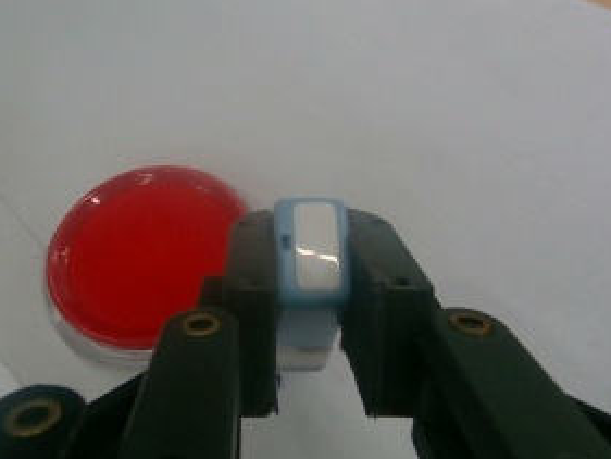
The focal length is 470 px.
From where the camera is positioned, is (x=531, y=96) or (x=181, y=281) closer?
(x=181, y=281)

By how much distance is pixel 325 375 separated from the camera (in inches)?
6.25

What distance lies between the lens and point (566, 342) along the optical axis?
16.6 cm

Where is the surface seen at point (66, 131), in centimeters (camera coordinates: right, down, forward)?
(-11.6, -4.7, 21.9)

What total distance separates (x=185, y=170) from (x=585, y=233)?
0.157 metres

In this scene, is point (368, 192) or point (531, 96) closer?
point (368, 192)

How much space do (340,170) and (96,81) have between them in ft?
0.456

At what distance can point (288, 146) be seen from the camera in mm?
214

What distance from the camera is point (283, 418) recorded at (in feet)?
0.495

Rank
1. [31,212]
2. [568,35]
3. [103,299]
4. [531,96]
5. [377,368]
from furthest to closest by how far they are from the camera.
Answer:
[568,35] > [531,96] > [31,212] > [103,299] > [377,368]

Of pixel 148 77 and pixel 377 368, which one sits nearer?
pixel 377 368

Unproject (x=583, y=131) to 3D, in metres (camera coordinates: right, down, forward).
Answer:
(0.122, -0.043, 0.218)

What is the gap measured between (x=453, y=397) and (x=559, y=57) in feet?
0.782

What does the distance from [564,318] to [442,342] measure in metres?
0.123

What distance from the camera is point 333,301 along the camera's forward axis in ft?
0.294

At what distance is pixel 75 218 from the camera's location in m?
0.175

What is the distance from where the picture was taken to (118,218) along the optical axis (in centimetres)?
17.6

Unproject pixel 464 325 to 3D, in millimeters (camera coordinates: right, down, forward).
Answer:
(24, 14, 74)

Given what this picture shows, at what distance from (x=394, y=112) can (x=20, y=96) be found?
190 millimetres

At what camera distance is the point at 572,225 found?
0.192 metres

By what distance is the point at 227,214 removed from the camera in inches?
6.96

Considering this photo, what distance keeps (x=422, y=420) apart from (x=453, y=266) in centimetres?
11.3

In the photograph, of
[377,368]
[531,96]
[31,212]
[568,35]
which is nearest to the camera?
[377,368]
